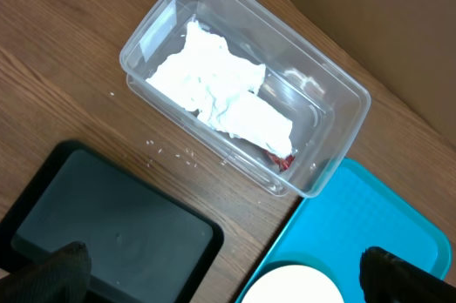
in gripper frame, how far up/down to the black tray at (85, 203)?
6.7in down.

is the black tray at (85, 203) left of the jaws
Yes.

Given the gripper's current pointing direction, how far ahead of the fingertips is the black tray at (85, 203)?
10.6in.

